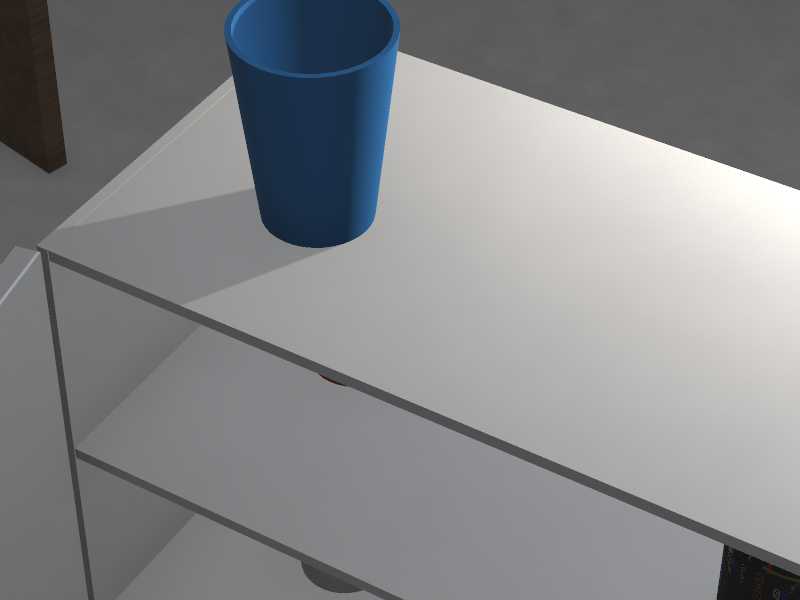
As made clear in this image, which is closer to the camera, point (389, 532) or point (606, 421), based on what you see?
point (606, 421)

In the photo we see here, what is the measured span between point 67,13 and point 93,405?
2.24m

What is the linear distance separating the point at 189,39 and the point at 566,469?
2.38 m

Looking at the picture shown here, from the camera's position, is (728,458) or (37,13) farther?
(37,13)

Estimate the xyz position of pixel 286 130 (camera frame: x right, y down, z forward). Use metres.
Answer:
(-0.051, -0.077, 1.013)

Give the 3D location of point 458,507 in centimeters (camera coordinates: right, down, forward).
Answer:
(2.9, 10.4, 112.0)

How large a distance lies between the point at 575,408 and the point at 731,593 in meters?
0.12

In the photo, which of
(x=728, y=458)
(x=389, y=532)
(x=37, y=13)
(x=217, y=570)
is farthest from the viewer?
(x=37, y=13)

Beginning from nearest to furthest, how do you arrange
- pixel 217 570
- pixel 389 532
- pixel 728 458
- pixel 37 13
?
pixel 728 458 < pixel 389 532 < pixel 217 570 < pixel 37 13

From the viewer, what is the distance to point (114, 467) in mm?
1143

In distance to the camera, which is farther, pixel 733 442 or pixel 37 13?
pixel 37 13

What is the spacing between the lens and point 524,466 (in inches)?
44.96

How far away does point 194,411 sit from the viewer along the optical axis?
117.3cm

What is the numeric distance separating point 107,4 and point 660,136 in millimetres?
861

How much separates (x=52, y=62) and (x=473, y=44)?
0.66 meters

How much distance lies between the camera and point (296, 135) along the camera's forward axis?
1014mm

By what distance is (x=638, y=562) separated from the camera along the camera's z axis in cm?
109.2

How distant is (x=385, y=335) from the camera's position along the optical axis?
1019mm

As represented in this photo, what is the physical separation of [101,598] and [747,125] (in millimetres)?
2016

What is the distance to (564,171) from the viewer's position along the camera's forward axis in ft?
3.65

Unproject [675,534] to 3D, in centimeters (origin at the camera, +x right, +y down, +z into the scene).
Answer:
(13.6, 11.6, 110.6)

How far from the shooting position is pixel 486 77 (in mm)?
3188

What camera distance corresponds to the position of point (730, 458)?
3.147ft
